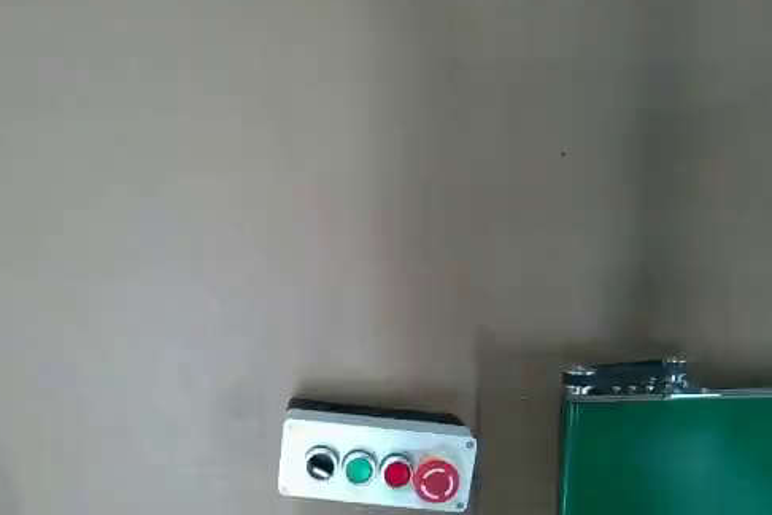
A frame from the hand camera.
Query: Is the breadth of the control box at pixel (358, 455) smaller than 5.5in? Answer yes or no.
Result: yes
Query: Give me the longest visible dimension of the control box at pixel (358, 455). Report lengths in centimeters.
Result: 17.0cm
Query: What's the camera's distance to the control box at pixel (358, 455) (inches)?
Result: 20.9in
